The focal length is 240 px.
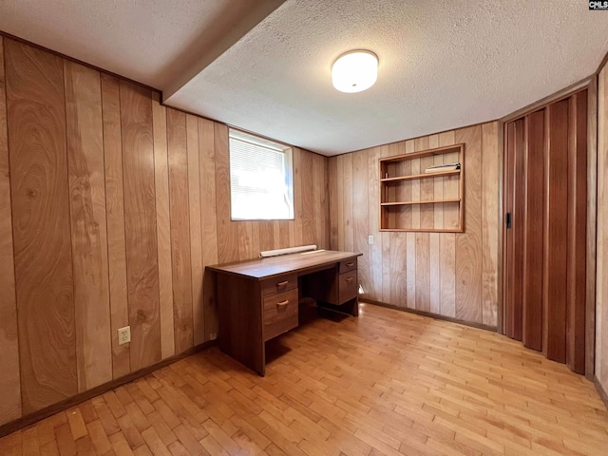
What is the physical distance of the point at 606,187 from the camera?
1.45 m

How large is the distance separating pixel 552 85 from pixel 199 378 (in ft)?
10.9

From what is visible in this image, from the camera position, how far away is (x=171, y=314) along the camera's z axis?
1950mm

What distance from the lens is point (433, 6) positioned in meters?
1.06

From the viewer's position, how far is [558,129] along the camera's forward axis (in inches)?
71.8

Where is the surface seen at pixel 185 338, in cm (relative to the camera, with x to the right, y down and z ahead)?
(-102, 95, 203)

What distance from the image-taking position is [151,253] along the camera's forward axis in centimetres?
184

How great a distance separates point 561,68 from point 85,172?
3139 millimetres

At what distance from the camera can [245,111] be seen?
207 centimetres

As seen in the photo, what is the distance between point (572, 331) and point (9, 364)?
364cm

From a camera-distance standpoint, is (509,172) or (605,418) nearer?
(605,418)

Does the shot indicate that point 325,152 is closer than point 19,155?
No

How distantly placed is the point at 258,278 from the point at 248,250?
2.92 feet

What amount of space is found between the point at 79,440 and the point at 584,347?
3.25 meters

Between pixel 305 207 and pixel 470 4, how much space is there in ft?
7.98

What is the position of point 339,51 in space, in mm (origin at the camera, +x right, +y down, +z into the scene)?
(202, -999, 1341)

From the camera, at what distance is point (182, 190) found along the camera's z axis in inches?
79.8

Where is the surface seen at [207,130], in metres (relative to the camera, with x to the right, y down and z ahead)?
(-0.89, -0.90, 2.19)

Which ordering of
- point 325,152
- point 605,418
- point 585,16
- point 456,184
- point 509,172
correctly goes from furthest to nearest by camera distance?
1. point 325,152
2. point 456,184
3. point 509,172
4. point 605,418
5. point 585,16

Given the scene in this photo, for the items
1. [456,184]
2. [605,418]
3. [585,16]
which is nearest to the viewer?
[585,16]

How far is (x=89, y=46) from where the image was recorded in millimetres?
1379

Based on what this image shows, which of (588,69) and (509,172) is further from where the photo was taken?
(509,172)

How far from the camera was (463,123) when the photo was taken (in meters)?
2.42
